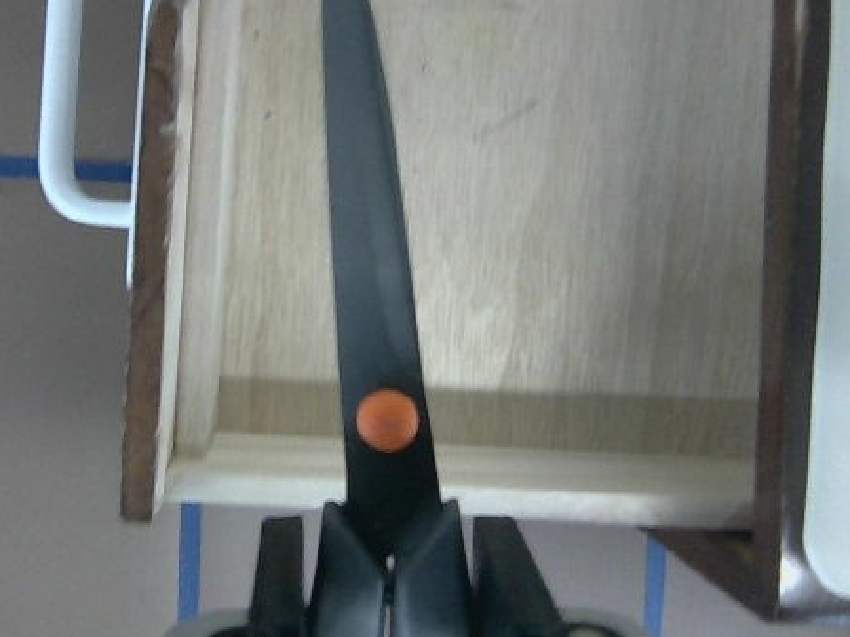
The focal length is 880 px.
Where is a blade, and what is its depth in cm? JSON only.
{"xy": [392, 487], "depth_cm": 14.7}
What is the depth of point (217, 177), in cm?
26.8
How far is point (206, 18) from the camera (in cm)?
26.6
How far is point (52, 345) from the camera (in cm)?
41.4
